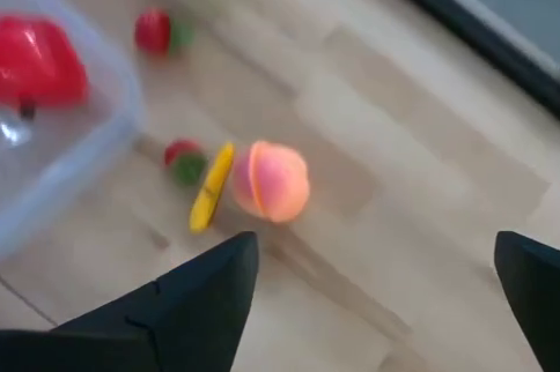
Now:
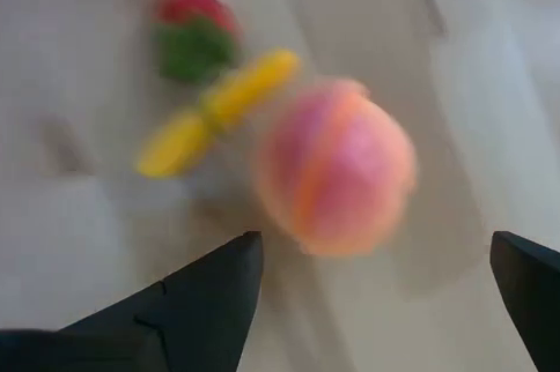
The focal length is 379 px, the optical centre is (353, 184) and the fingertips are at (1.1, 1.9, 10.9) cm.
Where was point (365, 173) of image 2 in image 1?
[278, 175]
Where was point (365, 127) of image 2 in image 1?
[271, 157]
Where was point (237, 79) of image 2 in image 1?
[212, 168]
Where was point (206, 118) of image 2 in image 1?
[208, 192]
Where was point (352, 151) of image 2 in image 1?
[269, 169]
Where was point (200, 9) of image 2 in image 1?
[183, 149]
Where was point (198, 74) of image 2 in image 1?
[195, 176]
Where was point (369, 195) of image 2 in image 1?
[285, 183]
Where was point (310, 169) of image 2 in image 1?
[255, 184]
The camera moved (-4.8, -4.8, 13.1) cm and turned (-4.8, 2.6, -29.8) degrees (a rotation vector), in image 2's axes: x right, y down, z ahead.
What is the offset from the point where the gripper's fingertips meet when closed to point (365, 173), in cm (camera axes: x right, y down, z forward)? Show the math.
In image 1: (278, 175)
Lens distortion: small
With the camera's turn undone = (278, 175) rotated by (4.8, -2.6, 29.8) degrees = (283, 103)
Disparity in x = 283 - 365 = -82 px
Pixels from centre = 283 - 353 = -70 px
Depth = (focal length · move right - pixels from centre · move ahead) / disparity = (379 · (-4.8) - (-70) · 13.1) / (-82) = (-1819.2 - (-917)) / (-82) = -902.2 / (-82) = 11.0 cm
Right of the camera = (x - centre x) · depth / focal length = (365 - 353) · 11.0 / 379 = 0.3 cm
Down from the camera = (y - centre y) · depth / focal length = (173 - 184) · 11.0 / 379 = -0.3 cm
From the fingertips = (right, down, depth) - fingertips = (0.3, -0.3, 11.0) - (1.1, 1.9, 10.9) = (-0.8, -2.2, 0.1) cm
Between the fingers? no
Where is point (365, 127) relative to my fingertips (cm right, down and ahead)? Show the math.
In image 1: (271, 157)
Lens distortion: small
With the camera's turn undone = (271, 157) rotated by (4.8, -2.6, 29.8) degrees = (285, 83)
Disparity in x = 285 - 365 = -80 px
Pixels from centre = 285 - 353 = -68 px
Depth = (focal length · move right - pixels from centre · move ahead) / disparity = (379 · (-4.8) - (-68) · 13.1) / (-80) = (-1819.2 - (-890.8)) / (-80) = -928.4 / (-80) = 11.6 cm
Right of the camera = (x - centre x) · depth / focal length = (365 - 353) · 11.6 / 379 = 0.4 cm
Down from the camera = (y - centre y) · depth / focal length = (127 - 184) · 11.6 / 379 = -1.7 cm
From the fingertips = (right, down, depth) - fingertips = (0.4, -1.7, 11.6) - (1.1, 1.9, 10.9) = (-0.7, -3.6, 0.7) cm
Between the fingers? no
